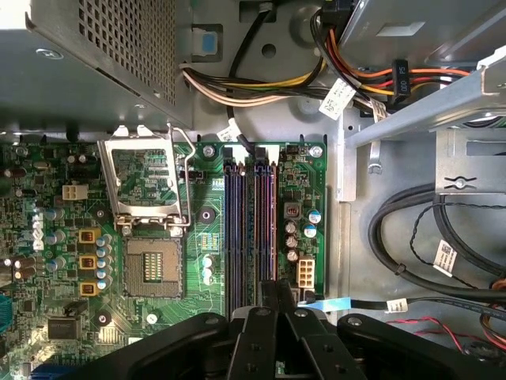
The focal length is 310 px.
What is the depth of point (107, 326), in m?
0.222
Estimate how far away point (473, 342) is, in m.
0.214
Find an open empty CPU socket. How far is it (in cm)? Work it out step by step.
Pixel: (151, 265)
Endpoints: (125, 267), (181, 267)
Span in pixels = 181 - 125 = 56 px
Real span ~ 4.0 cm
Distance = focal length * real span / span in pixels = 310 * 4.0 / 56 = 22.1 cm
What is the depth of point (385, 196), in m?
0.224
